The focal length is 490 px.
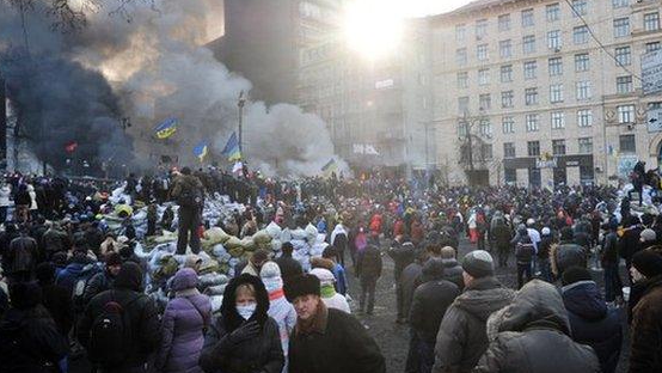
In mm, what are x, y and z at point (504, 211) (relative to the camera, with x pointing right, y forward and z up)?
(6723, 18624, -945)

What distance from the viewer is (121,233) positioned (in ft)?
46.5

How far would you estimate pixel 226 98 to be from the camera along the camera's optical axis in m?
57.0

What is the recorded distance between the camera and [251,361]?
3.29 meters

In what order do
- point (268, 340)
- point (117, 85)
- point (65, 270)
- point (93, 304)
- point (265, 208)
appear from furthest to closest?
point (117, 85), point (265, 208), point (65, 270), point (93, 304), point (268, 340)

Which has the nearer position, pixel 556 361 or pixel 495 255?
pixel 556 361

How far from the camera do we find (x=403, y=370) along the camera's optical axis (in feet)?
22.0

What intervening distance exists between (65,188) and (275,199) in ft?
32.9

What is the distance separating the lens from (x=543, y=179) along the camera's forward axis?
48148mm

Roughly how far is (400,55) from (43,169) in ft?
131

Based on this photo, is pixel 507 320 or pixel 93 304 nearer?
pixel 507 320

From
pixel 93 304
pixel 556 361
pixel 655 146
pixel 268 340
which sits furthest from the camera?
pixel 655 146

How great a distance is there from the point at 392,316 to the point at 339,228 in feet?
14.9

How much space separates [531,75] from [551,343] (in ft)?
175

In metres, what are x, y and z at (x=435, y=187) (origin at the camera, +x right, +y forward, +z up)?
(9.80, 45.30, -0.05)

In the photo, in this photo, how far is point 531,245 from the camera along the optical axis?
10.8 metres

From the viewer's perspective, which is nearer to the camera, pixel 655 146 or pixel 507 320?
pixel 507 320

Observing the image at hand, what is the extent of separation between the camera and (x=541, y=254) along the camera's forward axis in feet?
36.4

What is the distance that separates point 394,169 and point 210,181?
131ft

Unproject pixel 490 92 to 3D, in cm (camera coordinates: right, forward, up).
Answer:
(1739, 5249, 1022)

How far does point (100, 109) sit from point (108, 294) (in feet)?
174

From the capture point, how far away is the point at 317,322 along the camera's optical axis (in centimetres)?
302

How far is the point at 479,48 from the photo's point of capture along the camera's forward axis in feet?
174
